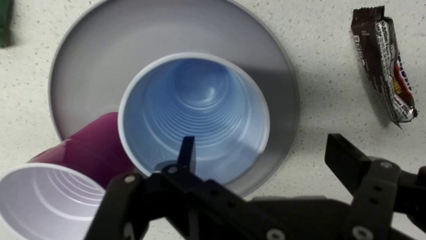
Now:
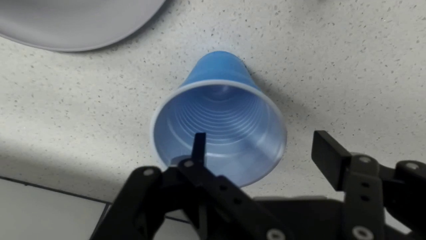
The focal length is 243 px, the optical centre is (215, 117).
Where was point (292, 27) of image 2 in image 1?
[375, 145]
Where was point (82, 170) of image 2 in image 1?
out of view
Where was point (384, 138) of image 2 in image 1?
out of view
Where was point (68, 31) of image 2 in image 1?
hidden
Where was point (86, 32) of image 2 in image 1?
hidden
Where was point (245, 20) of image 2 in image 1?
hidden
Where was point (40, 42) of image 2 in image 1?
hidden
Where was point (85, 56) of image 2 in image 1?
hidden
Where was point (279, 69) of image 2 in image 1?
hidden
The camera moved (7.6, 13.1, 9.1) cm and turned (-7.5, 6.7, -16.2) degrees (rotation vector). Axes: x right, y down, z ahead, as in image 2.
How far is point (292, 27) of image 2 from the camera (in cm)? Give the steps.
In image 1: (375, 145)
Lens distortion: small
Corrected for the turn = (375, 145) rotated by (7.5, -6.7, 16.2) degrees = (327, 149)
Parallax in y = 149 − 27 = 122 px
Pixels from centre = 149 − 117 = 32 px
Depth = (focal length × move down − pixels from centre × move ahead) ÷ parallax = (243 × 13.1 − 32 × 9.1) ÷ 122 = (3183.3 − 291.2) ÷ 122 = 2892.1 ÷ 122 = 23.7 cm
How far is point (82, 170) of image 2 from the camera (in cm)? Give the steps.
In image 1: out of view, so can't triangulate
Estimated depth ≈ 34.8 cm
